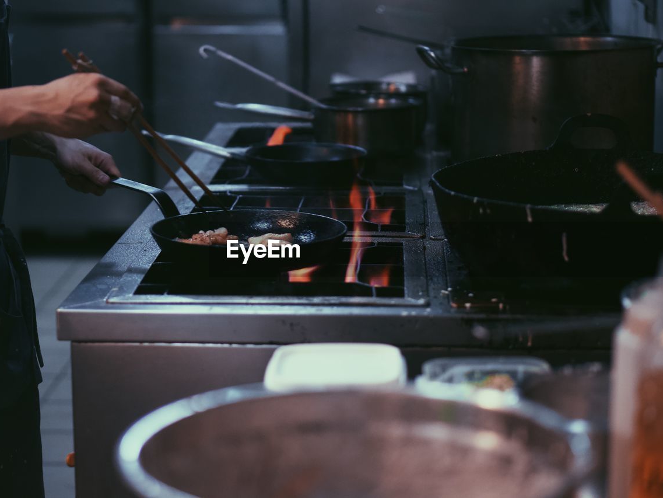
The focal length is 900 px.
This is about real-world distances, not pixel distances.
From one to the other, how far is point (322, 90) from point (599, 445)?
2883 millimetres

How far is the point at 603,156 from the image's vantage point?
1.57m

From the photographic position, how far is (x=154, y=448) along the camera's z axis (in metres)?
0.69

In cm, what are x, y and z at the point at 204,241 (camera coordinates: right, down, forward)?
(-21, -1, 150)

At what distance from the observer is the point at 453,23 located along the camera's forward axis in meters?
3.51

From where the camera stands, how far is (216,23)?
433 cm

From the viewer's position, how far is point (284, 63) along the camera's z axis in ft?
13.8

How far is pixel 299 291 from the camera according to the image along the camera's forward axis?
1391 millimetres

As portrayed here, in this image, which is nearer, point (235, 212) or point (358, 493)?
point (358, 493)

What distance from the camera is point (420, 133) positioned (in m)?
2.66

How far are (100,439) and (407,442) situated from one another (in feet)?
2.40

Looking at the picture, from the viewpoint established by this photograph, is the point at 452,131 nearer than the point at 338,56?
Yes

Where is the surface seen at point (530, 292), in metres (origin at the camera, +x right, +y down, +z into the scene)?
(0.29, 0.06, 1.31)

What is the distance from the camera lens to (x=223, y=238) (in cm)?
151

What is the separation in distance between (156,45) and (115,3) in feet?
0.90

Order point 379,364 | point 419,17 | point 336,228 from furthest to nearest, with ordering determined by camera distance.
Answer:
point 419,17, point 336,228, point 379,364

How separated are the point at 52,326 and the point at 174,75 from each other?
1.33 meters

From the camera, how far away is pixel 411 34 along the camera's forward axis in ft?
11.5

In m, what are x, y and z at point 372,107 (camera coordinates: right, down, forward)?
(0.11, -0.39, 2.48)

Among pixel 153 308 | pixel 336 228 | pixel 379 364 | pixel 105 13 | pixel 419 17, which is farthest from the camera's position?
pixel 105 13

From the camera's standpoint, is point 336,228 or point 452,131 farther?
point 452,131

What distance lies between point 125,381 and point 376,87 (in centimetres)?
175

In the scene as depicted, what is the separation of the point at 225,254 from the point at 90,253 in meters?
3.41
